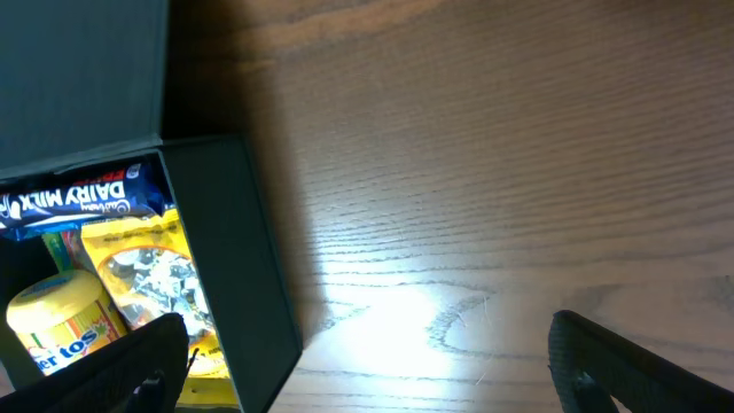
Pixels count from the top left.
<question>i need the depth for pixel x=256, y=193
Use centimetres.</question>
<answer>26.5 centimetres</answer>
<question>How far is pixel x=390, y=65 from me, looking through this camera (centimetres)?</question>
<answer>22.7 centimetres</answer>
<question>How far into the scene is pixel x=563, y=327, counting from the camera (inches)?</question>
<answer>3.5 inches</answer>
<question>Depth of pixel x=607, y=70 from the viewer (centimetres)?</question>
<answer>20.1 centimetres</answer>
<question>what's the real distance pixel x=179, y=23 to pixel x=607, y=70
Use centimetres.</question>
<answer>26.9 centimetres</answer>
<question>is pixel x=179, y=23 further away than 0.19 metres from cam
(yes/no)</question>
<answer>yes</answer>
